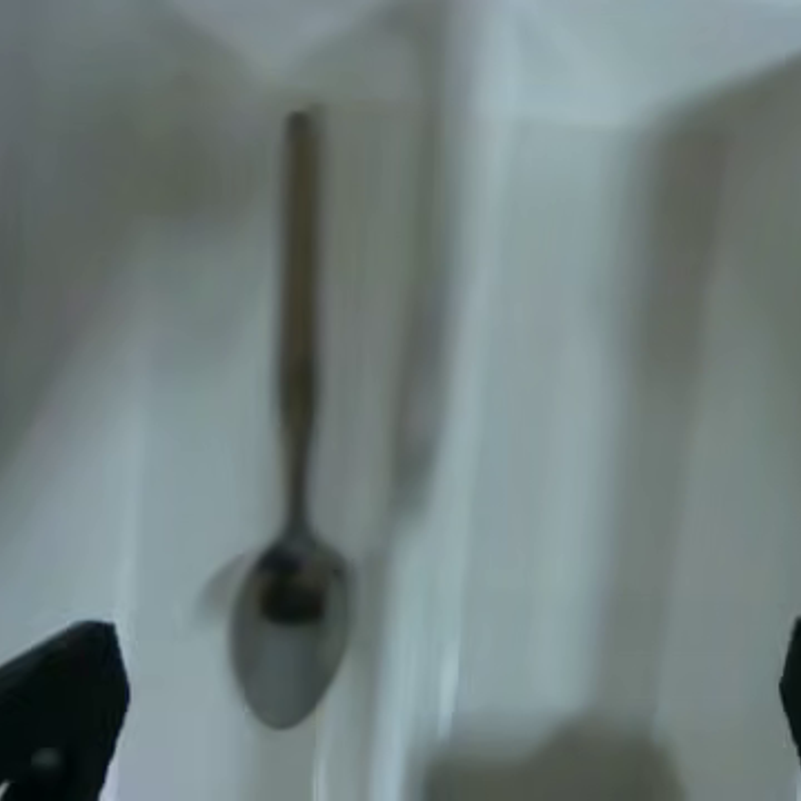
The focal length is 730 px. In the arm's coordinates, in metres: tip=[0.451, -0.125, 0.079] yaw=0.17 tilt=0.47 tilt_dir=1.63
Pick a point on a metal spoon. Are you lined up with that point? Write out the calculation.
Metal spoon: pixel (292, 608)
Where the gripper would land: (437, 543)
Gap right in the picture ≈ -0.034 m
Gap up in the picture ≈ -0.014 m
Picture right, in the arm's axes = (cos(yaw), sin(yaw)) = (cos(0.17), sin(0.17)) = (0.986, 0.169)
Picture up, in the arm's axes = (-sin(yaw), cos(yaw)) = (-0.169, 0.986)
Move = gap right × picture right + gap up × picture up = -0.034 × (0.986, 0.169) + (-0.014) × (-0.169, 0.986) = (-0.031, -0.020) m
Target = tip + move = (0.451, -0.125) + (-0.031, -0.020) = (0.420, -0.145) m
Distance to move = √((-0.031)² + (-0.020)²) = 0.037 m
Lined up (within 0.02 m)? 0.037 ≥ 0.02, so no
